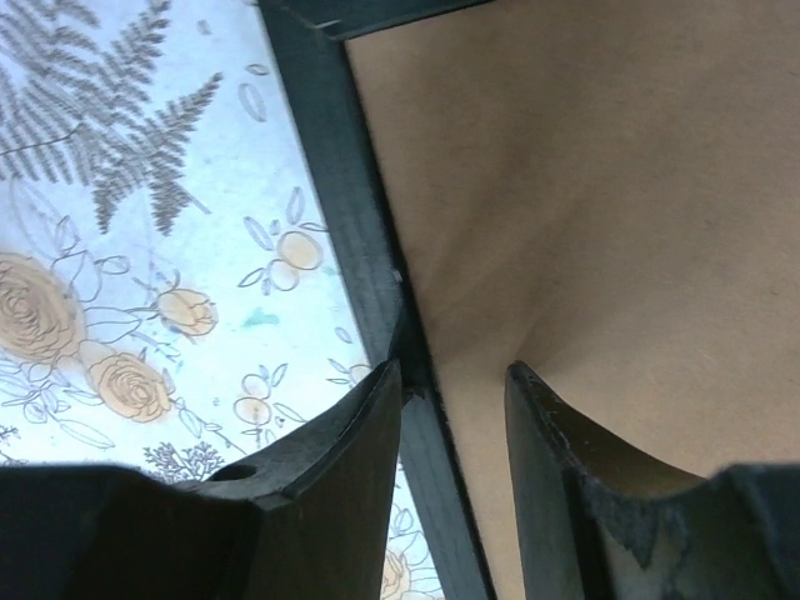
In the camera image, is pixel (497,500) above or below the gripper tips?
Below
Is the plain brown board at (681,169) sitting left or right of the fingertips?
Right
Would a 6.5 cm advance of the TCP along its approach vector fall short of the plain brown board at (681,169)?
No
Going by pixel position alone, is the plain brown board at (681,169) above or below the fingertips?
Above
